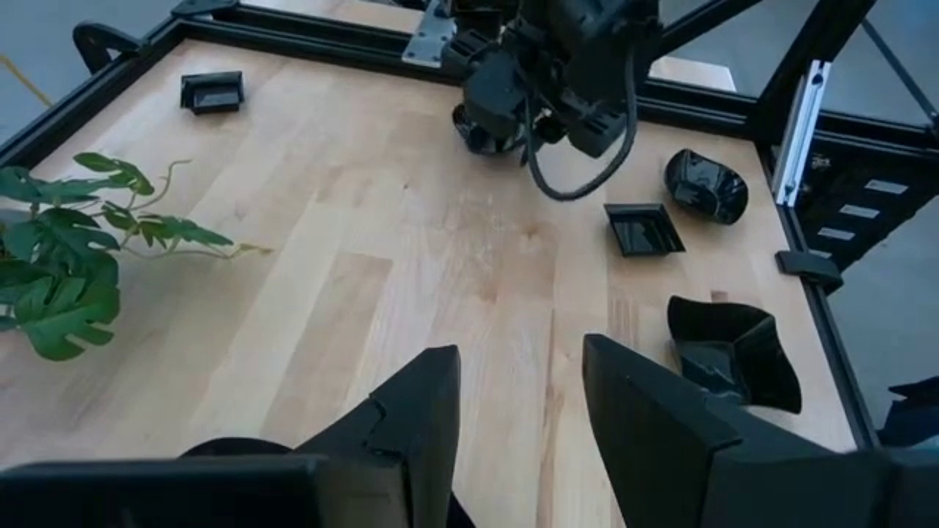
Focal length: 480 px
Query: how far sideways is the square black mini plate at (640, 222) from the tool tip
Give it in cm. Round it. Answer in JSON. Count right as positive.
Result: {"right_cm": 15}
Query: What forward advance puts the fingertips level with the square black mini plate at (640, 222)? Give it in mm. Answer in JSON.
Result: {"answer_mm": 341}
